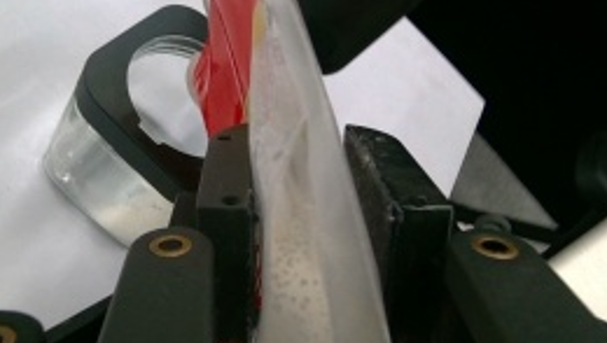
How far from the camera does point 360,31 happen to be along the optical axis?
0.686ft

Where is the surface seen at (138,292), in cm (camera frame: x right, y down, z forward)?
(-2.1, 1.6, 6.3)

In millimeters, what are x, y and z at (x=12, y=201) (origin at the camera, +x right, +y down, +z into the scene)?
(-133, 14, 219)

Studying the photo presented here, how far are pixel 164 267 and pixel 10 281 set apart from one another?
0.586 feet

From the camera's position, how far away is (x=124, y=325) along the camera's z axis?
58mm

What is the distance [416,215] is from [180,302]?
0.124ft

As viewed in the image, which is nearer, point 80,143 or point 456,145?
point 80,143

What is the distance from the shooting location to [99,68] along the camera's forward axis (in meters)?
0.179

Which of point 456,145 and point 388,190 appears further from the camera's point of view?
point 456,145

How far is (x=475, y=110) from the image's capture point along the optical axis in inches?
19.06

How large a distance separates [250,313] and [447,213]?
35 millimetres

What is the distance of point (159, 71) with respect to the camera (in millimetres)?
296

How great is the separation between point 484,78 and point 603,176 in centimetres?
93.8

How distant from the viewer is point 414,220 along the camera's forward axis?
0.080 metres

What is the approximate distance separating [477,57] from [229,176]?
1.249 metres

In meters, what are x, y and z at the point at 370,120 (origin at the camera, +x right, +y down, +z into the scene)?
(0.049, -0.039, 0.390)

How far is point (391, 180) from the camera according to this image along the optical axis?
88mm

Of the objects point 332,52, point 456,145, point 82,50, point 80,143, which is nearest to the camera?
point 80,143

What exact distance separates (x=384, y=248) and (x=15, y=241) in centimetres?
19.3

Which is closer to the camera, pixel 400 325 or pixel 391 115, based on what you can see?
pixel 400 325

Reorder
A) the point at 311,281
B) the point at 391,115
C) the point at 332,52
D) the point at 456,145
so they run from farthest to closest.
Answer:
1. the point at 456,145
2. the point at 391,115
3. the point at 332,52
4. the point at 311,281

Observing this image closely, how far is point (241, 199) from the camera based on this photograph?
0.266 ft

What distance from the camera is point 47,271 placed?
0.218m
